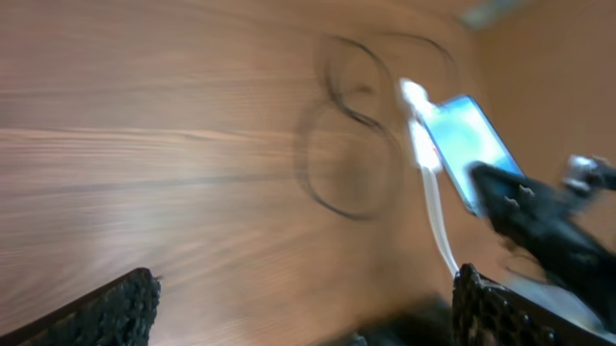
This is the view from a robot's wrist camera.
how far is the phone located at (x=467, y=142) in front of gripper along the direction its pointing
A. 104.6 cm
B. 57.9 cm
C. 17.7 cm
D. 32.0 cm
D
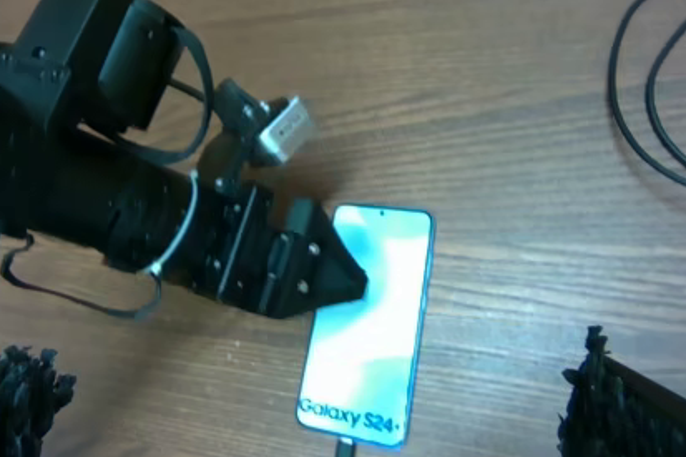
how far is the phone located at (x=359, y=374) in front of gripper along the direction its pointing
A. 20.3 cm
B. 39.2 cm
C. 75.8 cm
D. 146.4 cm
A
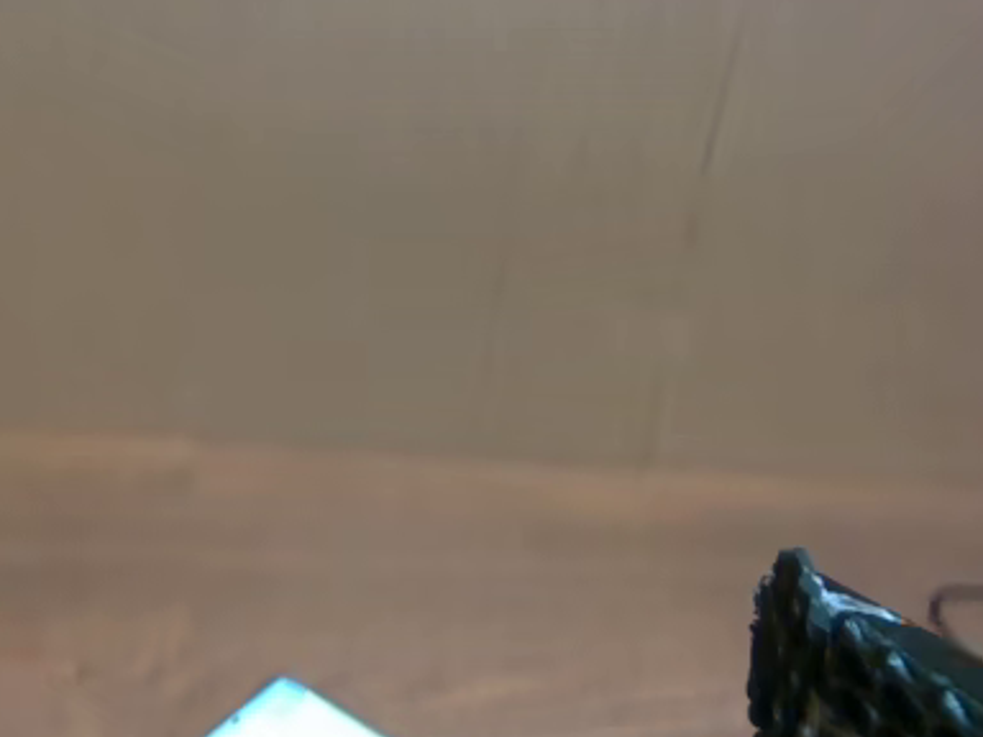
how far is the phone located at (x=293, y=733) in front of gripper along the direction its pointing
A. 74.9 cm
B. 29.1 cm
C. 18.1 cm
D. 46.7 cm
C
